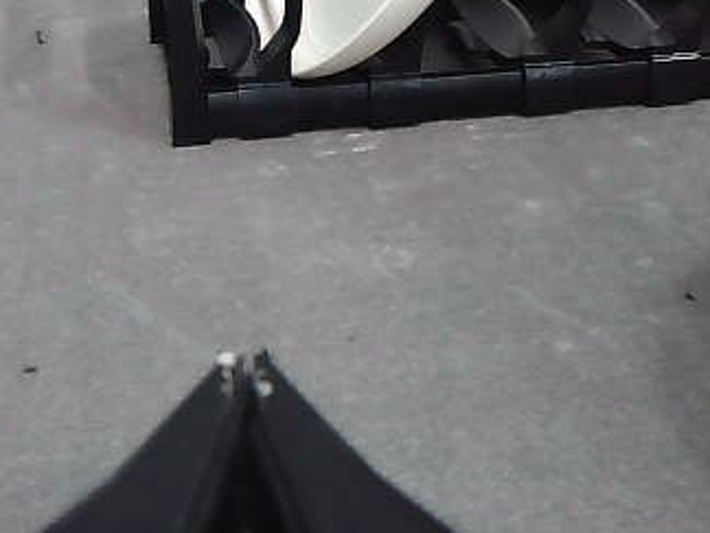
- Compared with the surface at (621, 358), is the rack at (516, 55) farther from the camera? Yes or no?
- Yes
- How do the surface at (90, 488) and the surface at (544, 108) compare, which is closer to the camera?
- The surface at (90, 488)
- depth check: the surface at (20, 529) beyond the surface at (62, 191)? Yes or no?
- No
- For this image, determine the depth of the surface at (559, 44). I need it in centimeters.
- Roughly 45.0 centimetres
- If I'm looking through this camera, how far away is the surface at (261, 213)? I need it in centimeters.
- Roughly 37.5 centimetres
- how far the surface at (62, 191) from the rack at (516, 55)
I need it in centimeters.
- Roughly 21.0 centimetres
